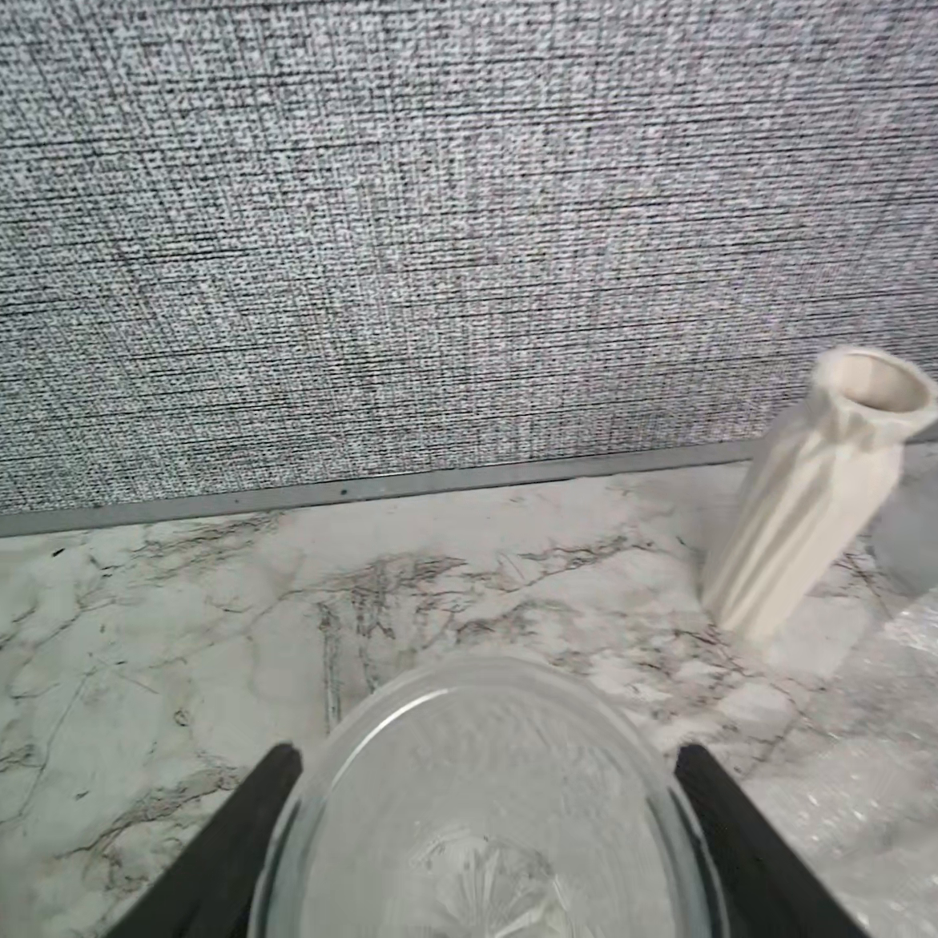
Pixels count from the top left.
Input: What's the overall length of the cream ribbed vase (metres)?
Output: I make the cream ribbed vase about 0.178 m.
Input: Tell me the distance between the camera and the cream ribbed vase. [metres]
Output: The cream ribbed vase sits about 0.254 m away.
